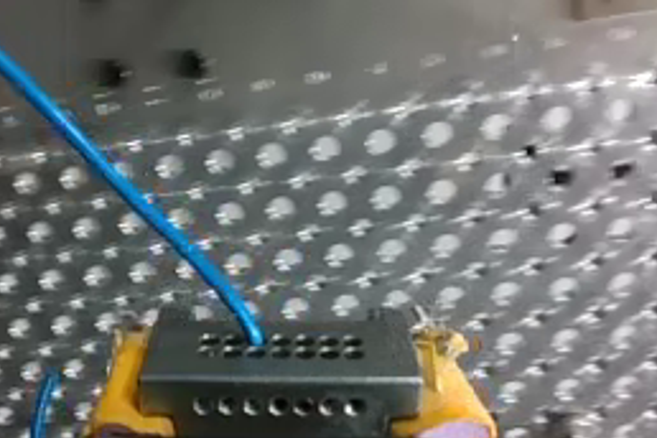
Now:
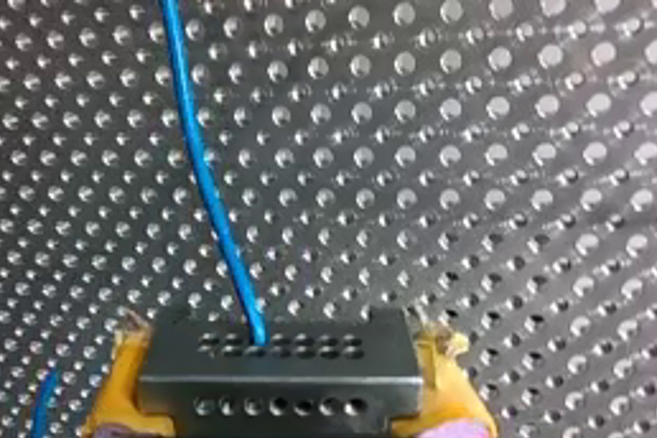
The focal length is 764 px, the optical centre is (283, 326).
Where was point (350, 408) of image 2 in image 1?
moved
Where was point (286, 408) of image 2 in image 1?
moved
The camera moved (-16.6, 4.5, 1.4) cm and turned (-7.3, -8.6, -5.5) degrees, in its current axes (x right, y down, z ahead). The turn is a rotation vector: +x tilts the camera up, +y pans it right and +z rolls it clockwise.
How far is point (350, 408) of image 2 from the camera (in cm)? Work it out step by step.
Same point in image 1: it moved, so can't triangulate
Depth: about 11.6 cm
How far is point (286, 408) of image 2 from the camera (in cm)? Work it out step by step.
Same point in image 1: it moved, so can't triangulate
Depth: about 11.6 cm
